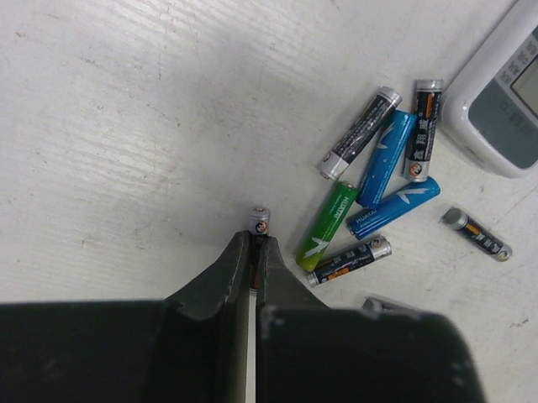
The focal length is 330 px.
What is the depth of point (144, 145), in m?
0.13
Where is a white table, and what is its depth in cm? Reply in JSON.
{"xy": [127, 126], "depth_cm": 12.7}
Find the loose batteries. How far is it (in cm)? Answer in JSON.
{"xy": [378, 189], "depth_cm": 14.2}
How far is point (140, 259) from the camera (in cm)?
15.0
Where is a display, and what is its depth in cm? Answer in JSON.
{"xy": [504, 101], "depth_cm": 12.8}
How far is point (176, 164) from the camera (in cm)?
13.6
